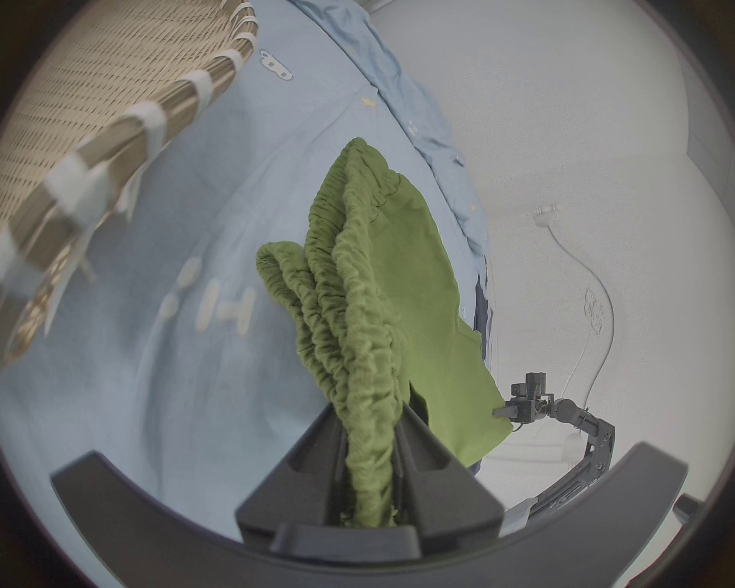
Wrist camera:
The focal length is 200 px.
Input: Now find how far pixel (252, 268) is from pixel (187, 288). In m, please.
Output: approx. 0.039 meters
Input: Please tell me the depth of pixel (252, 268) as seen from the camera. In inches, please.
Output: approx. 4.2 inches
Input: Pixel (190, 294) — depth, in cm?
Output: approx. 7.8 centimeters
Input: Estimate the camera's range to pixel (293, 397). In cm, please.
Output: approx. 11.7 centimeters
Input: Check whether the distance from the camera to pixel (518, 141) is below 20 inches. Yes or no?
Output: no
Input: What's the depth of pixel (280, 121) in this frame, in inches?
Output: approx. 5.1 inches
